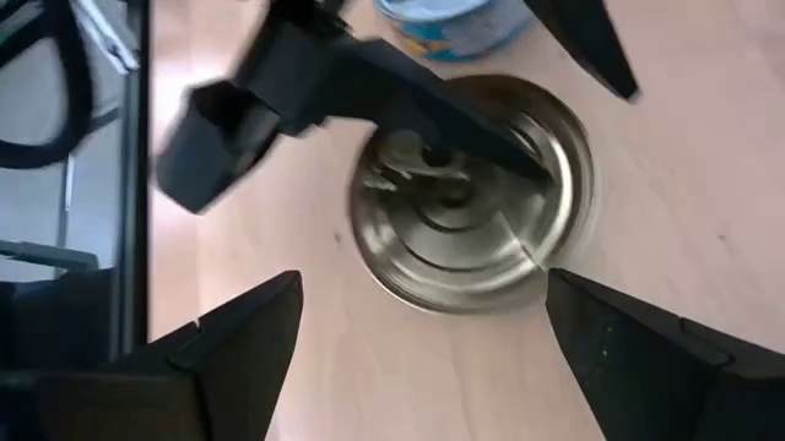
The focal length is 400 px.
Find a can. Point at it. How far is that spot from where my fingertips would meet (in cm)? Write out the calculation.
Where the fingertips would meet: at (429, 287), depth ≈ 10.9 cm
Can: at (450, 30), depth ≈ 17.2 cm
Forward = object depth - fingertip depth = 17.2 - 10.9 = 6.3 cm
Right of the fingertips ≈ 1.6 cm
Down from the fingertips ≈ -10.1 cm
Distance = sqrt(forward^2 + right^2 + down^2) = sqrt(6.3^2 + 1.6^2 + (-10.1)^2) = 12.0 cm
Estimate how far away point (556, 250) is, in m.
0.148
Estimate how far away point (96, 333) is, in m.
0.260
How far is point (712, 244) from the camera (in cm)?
13.8
